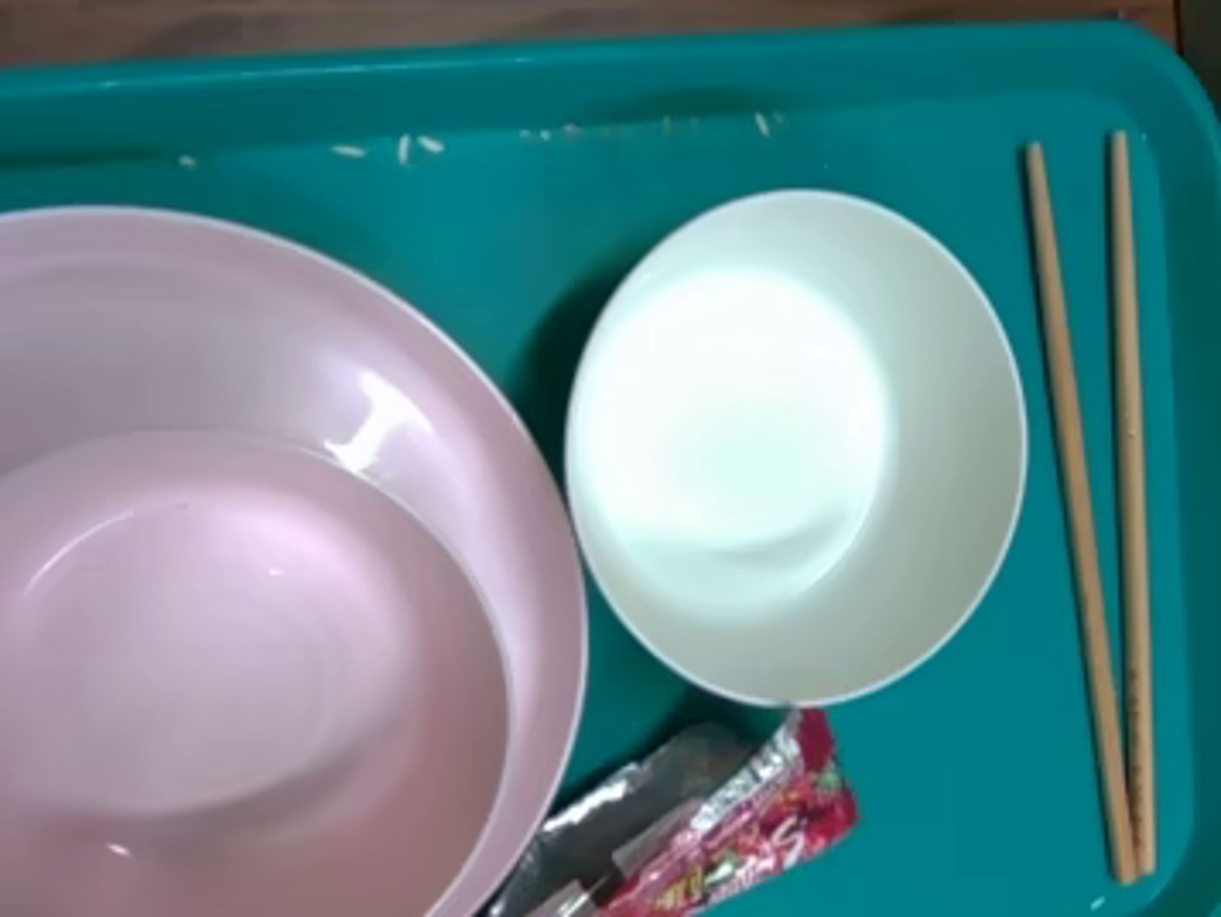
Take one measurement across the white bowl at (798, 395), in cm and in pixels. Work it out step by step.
Real span ≈ 11.9 cm
Edges: (795, 193), (795, 703)
Apparent span = 703 - 193 = 510 px
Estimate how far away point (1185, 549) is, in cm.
37.0
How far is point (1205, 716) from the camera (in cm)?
38.3
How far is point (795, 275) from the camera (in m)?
0.281
